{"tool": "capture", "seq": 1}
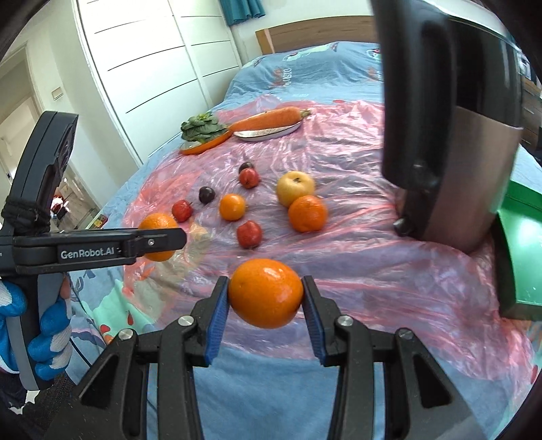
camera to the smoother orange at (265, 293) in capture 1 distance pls ~0.096 m
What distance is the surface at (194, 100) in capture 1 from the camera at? ~1.200 m
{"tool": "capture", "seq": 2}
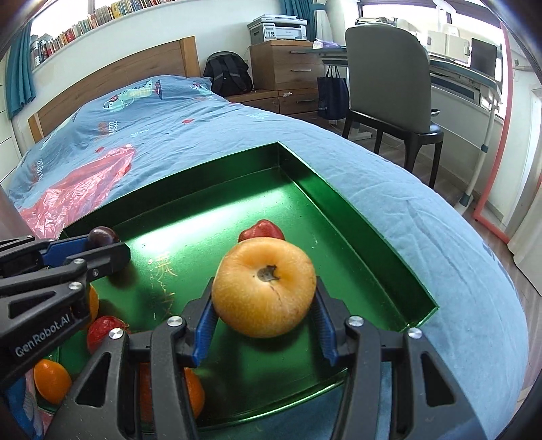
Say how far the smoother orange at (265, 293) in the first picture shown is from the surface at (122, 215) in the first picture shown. ~0.490 m
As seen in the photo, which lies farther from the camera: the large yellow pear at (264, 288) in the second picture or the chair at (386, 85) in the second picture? the chair
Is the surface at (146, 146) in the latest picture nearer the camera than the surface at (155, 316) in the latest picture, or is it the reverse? the surface at (155, 316) in the latest picture
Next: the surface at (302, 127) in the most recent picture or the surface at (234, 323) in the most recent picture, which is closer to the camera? the surface at (234, 323) in the most recent picture
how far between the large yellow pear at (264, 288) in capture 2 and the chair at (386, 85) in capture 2 ~0.918 m
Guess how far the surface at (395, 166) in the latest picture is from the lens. ~0.251 m
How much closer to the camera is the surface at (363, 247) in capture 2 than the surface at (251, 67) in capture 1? 0.943 m
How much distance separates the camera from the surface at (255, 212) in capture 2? ~0.191 m
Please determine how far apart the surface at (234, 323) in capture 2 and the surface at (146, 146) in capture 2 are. ~0.495 m
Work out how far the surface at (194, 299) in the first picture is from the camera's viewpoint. ~0.213 m
